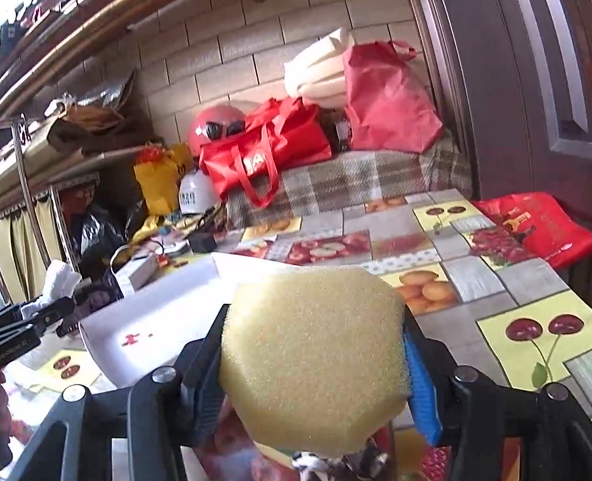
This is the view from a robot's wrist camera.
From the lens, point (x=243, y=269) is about 57 cm away.
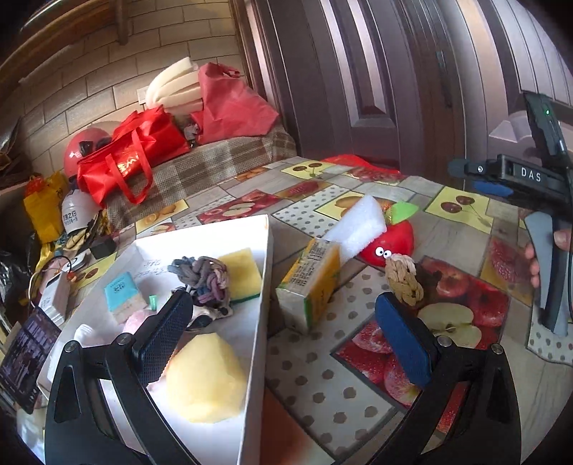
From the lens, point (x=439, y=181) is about 45 cm away.
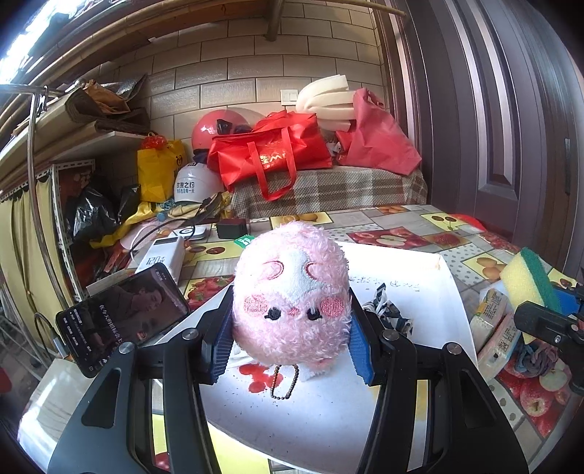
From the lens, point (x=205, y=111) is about 90 cm away.
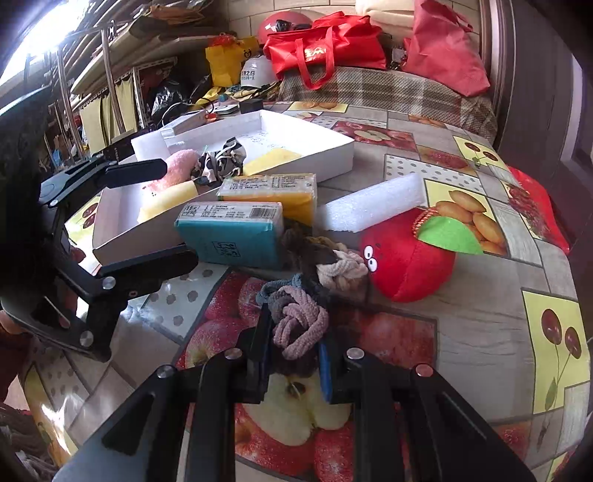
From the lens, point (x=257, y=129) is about 40 cm away.
